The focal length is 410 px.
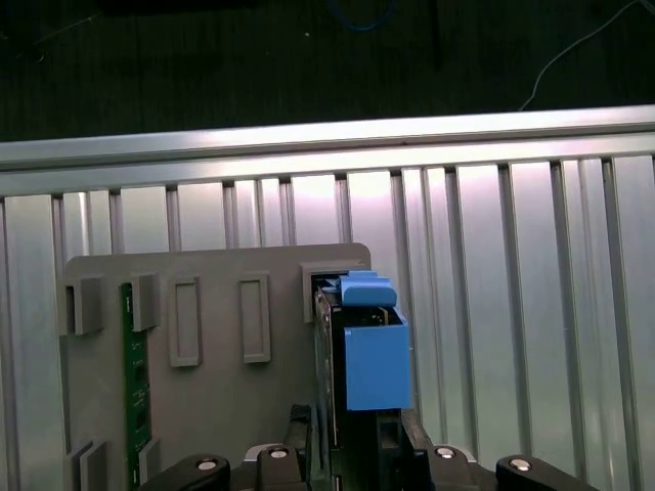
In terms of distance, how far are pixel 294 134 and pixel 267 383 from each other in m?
0.173

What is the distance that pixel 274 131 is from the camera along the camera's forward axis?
28.6cm

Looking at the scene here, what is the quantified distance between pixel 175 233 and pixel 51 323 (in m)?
0.104

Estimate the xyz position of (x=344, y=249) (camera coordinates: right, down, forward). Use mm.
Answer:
(11, -1, 282)

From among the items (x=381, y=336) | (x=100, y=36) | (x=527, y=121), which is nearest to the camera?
(x=381, y=336)

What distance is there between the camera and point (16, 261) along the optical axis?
275mm

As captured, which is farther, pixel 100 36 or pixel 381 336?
pixel 100 36

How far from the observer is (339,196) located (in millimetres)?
291

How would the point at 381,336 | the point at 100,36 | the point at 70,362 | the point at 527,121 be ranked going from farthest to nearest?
the point at 100,36, the point at 527,121, the point at 70,362, the point at 381,336

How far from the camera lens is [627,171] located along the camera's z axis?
0.981ft

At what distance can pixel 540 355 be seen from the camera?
0.293 m

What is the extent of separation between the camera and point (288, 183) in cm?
29.0

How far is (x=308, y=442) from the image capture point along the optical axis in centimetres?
12.2

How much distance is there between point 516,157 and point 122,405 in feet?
1.072

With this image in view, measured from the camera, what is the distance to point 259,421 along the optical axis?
0.899ft

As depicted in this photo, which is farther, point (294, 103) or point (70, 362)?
point (294, 103)

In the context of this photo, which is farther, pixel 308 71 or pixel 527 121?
pixel 308 71

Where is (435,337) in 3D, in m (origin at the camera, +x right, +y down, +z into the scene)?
(0.077, 0.062, 0.290)

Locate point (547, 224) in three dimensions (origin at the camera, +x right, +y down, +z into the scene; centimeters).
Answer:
(16.1, -1.9, 29.5)

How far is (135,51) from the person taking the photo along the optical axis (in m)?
1.071

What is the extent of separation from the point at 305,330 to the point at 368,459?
0.151 meters

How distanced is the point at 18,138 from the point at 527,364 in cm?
128.8

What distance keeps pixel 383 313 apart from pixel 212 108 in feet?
3.528
